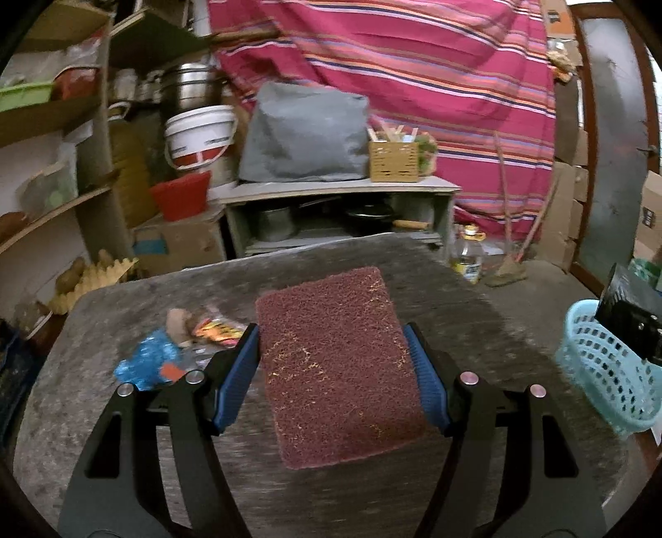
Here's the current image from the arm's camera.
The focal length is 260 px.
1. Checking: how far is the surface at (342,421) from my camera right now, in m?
0.079 metres.
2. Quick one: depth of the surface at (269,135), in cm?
77.4 centimetres.
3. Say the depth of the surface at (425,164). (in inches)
33.9 inches.
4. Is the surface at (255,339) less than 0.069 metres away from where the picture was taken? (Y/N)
N.
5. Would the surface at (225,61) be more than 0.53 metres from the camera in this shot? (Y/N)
Y.
